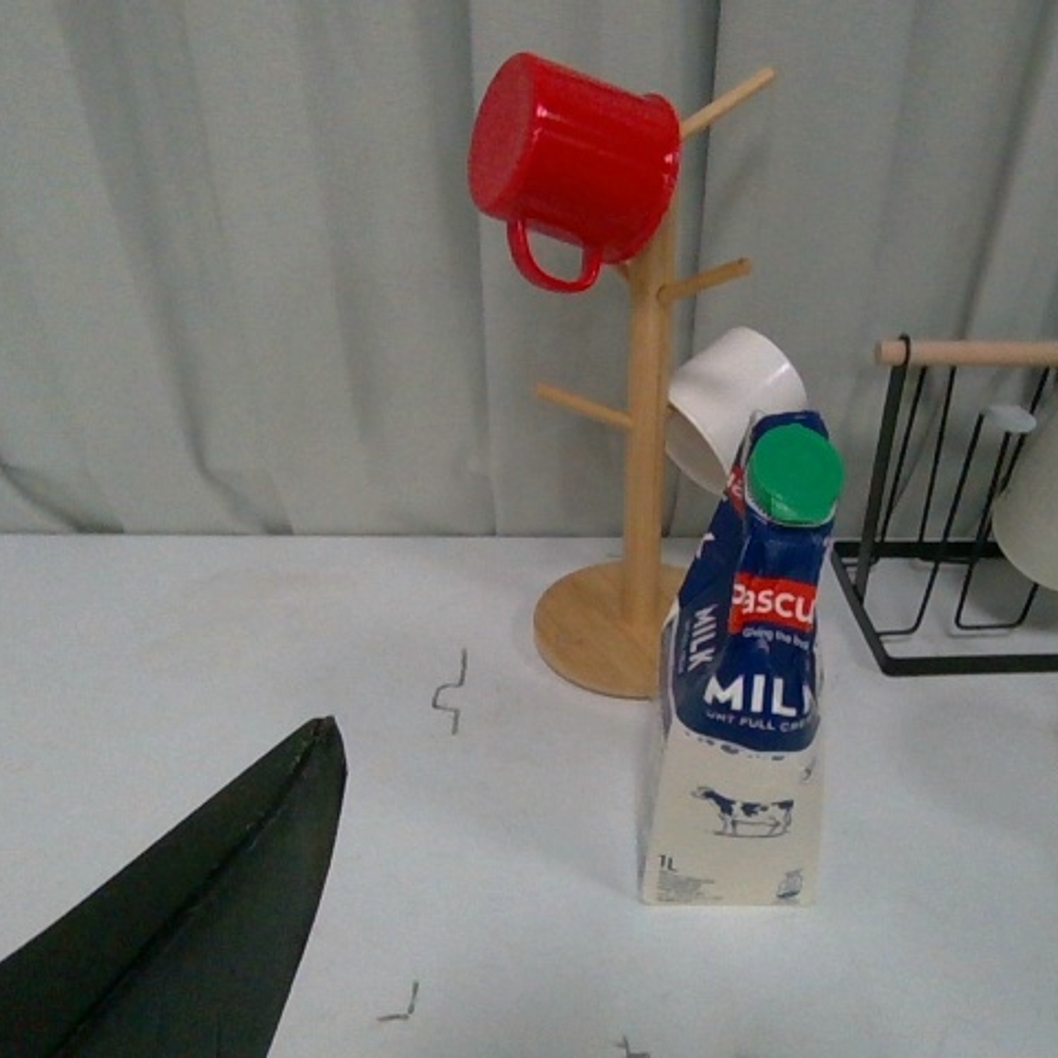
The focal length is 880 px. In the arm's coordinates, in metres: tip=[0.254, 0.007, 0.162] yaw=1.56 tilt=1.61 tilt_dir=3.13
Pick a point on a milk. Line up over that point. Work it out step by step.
Milk: pixel (743, 671)
Where the gripper would land: below the image
Gap right in the image ≈ 0.044 m
Gap up in the image ≈ 0.172 m
Image right, in the arm's axes = (cos(yaw), sin(yaw)) = (cos(1.56), sin(1.56)) = (0.011, 1.000)
Image up, in the arm's axes = (-sin(yaw), cos(yaw)) = (-1.000, 0.011)
Move = gap right × image right + gap up × image up = 0.044 × (0.011, 1.000) + 0.172 × (-1.000, 0.011) = (-0.172, 0.046) m
New position = tip + move = (0.254, 0.007) + (-0.172, 0.046) = (0.082, 0.053) m
Distance to move = √((-0.172)² + 0.046²) = 0.178 m
Lined up already (within 0.02 m)? 0.178 ≥ 0.02, so no
